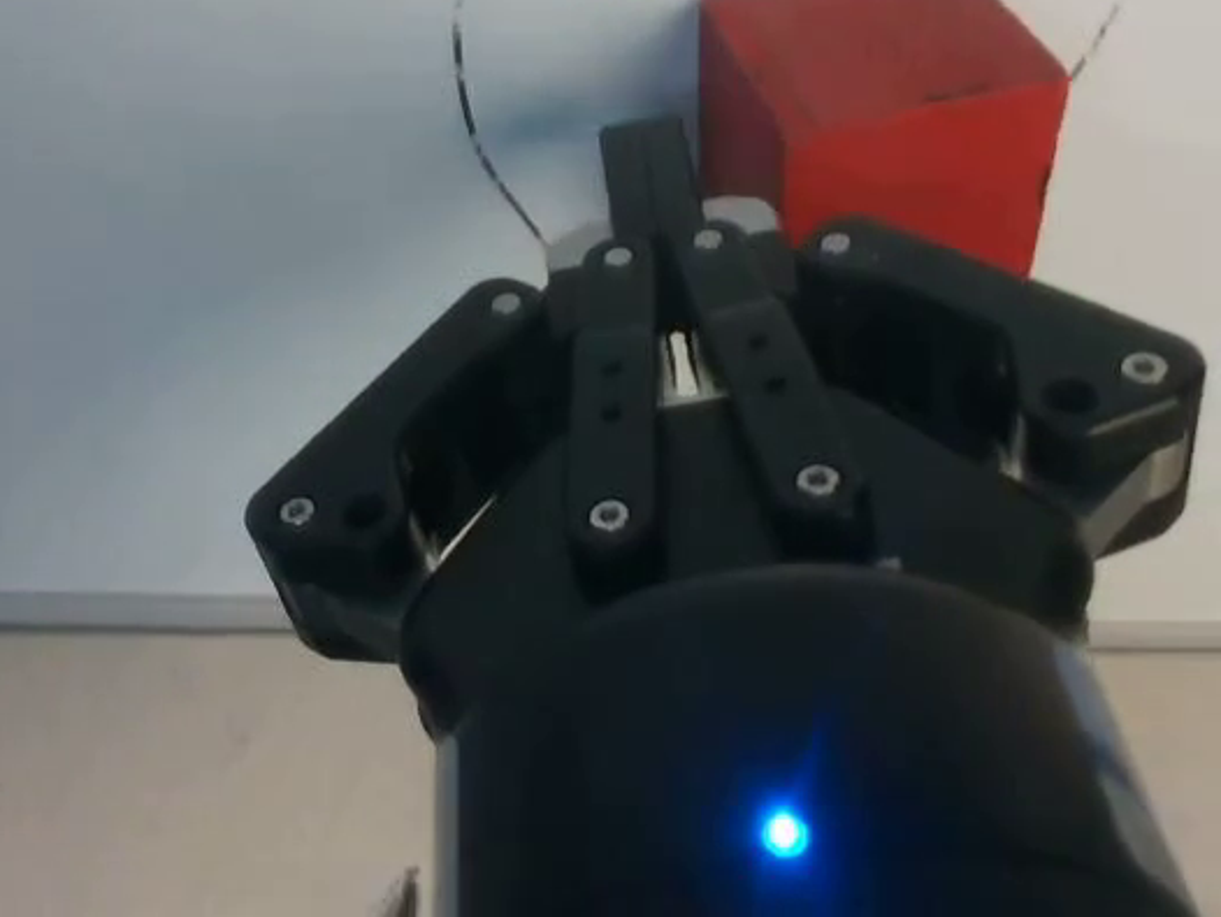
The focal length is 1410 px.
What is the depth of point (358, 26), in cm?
26.9
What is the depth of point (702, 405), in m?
0.16
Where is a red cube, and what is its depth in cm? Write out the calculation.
Location: (878, 87)
Edge pixels: (699, 69), (1060, 121)
Span in pixels = √((1060 - 699)² + (121 - 69)²) = 365 px
Real span ≈ 6.8 cm
Distance = focal length × real span / span in pixels = 1410 × 6.8 / 365 = 26.3 cm
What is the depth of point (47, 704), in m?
0.40
